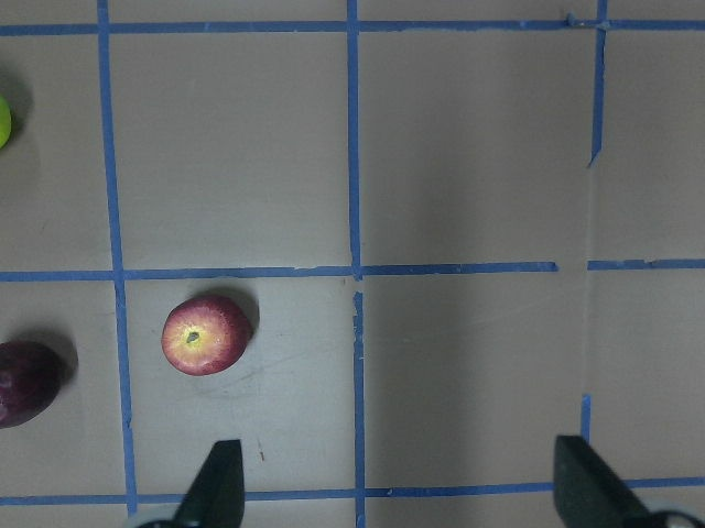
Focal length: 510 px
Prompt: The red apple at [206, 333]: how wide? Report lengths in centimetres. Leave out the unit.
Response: 7.9

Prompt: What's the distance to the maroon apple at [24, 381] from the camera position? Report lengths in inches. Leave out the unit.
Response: 18.1

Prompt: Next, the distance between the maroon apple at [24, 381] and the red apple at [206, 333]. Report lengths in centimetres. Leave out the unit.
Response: 17.1

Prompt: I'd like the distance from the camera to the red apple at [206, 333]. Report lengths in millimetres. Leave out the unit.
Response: 458

